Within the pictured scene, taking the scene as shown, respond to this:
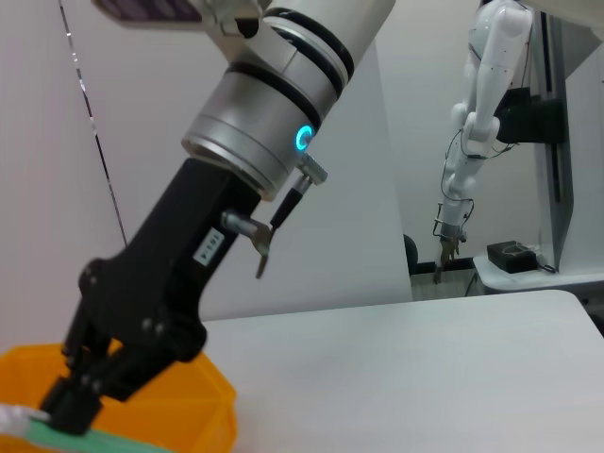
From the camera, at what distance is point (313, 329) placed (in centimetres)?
74.9

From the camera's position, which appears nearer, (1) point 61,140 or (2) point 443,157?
(1) point 61,140

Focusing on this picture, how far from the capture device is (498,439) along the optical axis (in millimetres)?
481

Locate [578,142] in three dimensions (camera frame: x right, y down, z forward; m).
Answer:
(0.888, -0.271, 1.825)

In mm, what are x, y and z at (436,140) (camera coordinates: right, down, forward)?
(602, -380, 2462)

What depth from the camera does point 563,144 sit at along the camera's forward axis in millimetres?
1846

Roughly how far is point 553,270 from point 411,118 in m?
0.87

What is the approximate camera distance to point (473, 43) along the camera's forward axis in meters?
1.88

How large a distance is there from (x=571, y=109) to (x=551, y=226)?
393 millimetres

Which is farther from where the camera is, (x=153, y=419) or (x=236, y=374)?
(x=236, y=374)

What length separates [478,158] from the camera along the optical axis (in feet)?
5.97

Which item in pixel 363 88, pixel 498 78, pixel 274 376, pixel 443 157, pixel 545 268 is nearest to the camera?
pixel 274 376

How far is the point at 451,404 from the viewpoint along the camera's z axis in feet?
1.77

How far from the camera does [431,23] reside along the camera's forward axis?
232.5cm

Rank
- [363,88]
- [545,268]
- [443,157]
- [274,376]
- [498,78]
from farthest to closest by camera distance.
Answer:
[443,157]
[545,268]
[498,78]
[363,88]
[274,376]

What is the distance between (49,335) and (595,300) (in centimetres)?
180.3

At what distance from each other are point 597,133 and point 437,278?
699mm

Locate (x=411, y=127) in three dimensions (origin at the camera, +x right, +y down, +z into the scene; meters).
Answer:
(0.500, -0.434, 2.470)

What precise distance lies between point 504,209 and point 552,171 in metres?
0.67

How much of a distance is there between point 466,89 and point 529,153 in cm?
62.6

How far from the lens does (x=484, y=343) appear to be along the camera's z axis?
2.086 ft

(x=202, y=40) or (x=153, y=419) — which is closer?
(x=153, y=419)

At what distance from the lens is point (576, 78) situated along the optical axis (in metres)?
1.77
